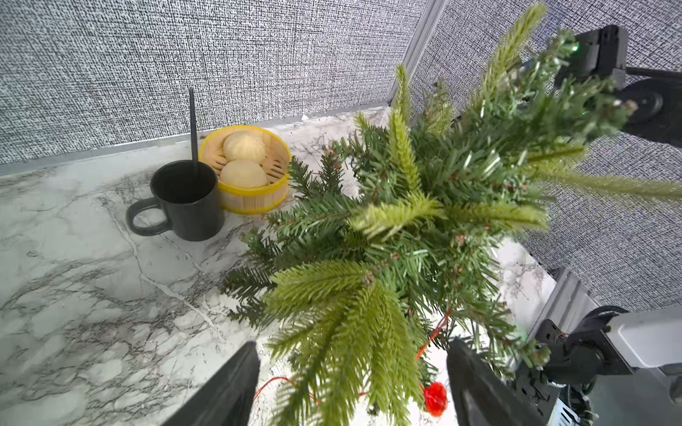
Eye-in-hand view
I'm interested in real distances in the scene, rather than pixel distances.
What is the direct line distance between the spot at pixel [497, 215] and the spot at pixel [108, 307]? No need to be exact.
Close to 44 centimetres.
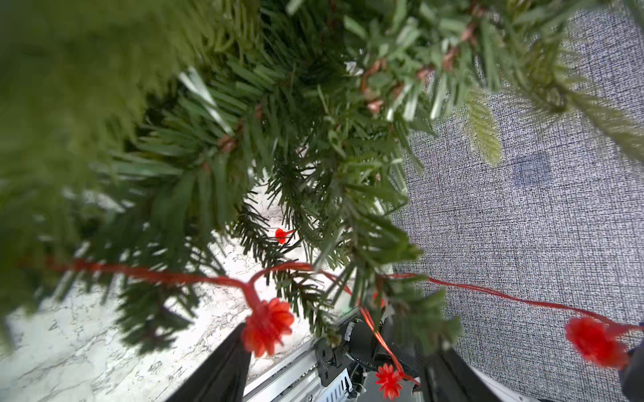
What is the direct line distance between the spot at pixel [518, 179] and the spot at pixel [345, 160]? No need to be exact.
Close to 63 centimetres.
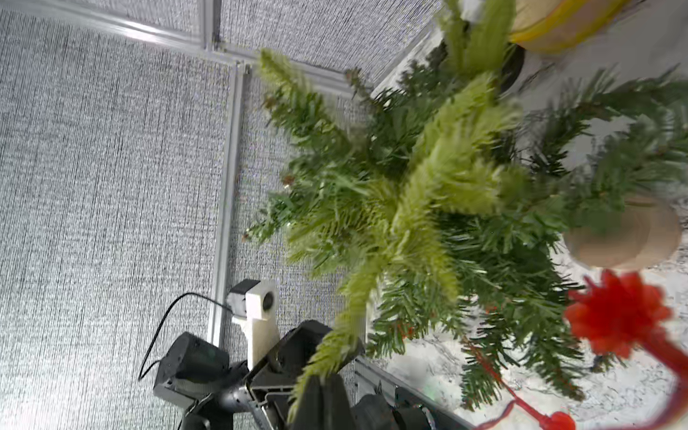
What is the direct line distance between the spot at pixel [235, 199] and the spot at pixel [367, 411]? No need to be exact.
Close to 56 centimetres.
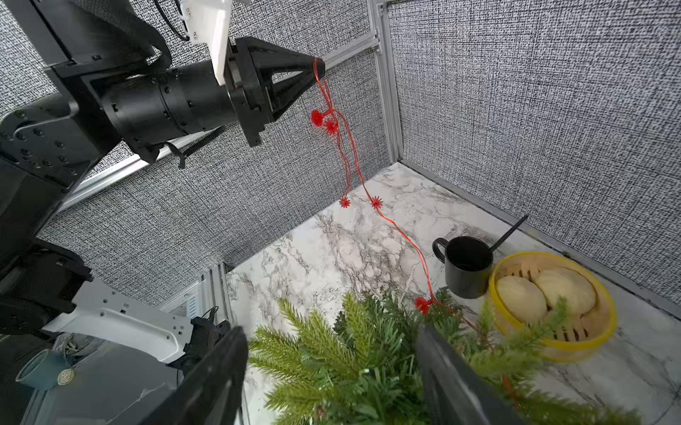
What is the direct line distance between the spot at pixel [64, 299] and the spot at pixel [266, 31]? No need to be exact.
Close to 62 centimetres.
